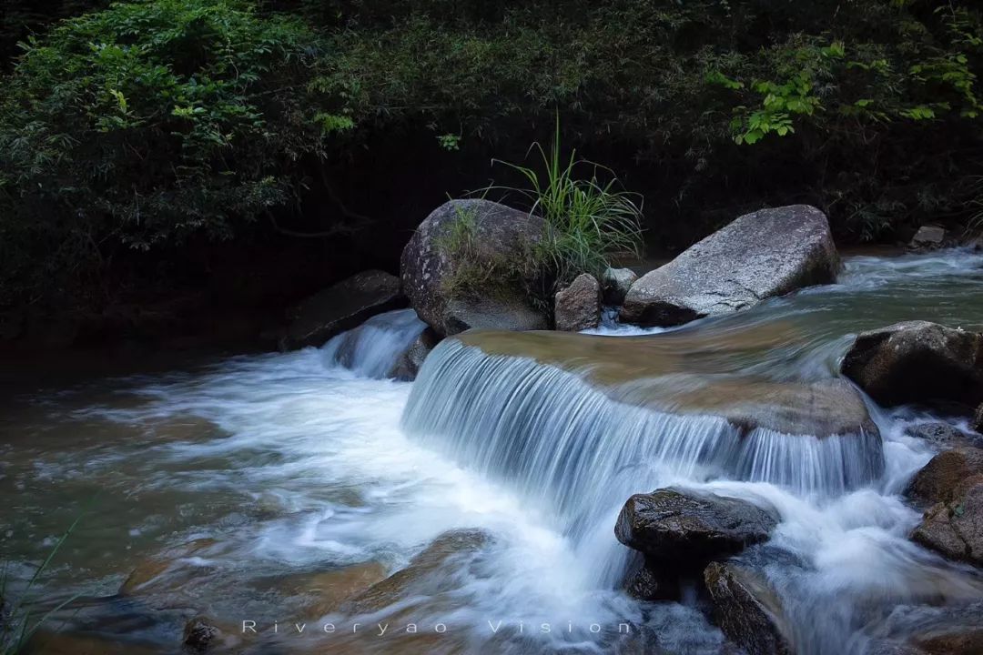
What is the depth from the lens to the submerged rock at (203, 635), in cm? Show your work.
Opposite edges: (182, 635), (219, 635)
True size across the view ≈ 14.1 cm
Apparent size = 219 - 182 = 37 px
Focal length ≈ 860 px
Depth = focal length · true size / apparent size = 860 · 14.1 / 37 = 327.7 cm
